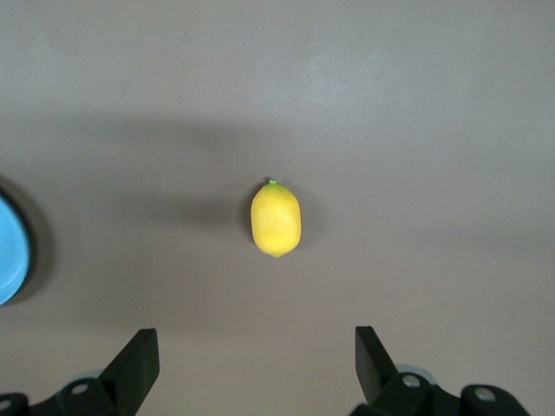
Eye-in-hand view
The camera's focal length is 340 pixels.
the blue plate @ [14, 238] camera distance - 432 millimetres.
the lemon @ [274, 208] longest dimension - 90 millimetres.
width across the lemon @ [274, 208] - 57 millimetres.
